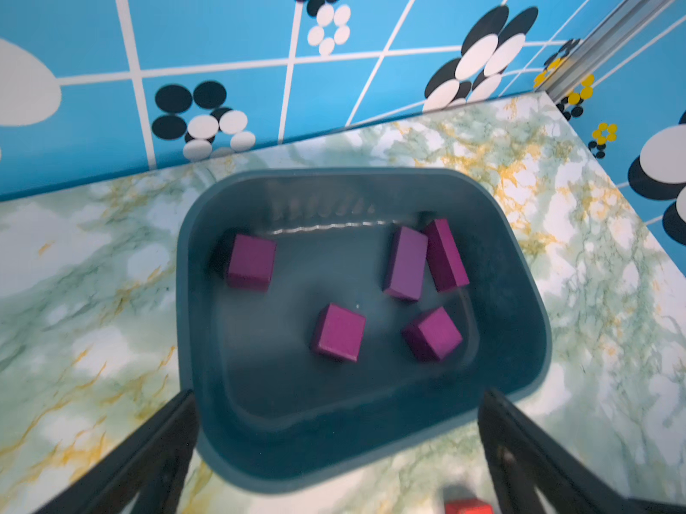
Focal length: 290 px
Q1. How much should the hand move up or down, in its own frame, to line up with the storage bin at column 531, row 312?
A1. down 2.3 inches

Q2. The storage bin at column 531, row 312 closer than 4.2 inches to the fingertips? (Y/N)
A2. N

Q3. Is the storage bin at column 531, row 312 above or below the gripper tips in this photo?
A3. above

